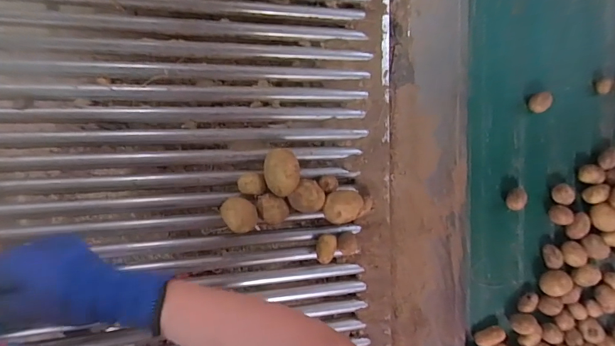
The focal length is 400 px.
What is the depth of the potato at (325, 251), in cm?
52.6
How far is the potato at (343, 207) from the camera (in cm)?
51.5
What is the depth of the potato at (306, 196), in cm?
50.5
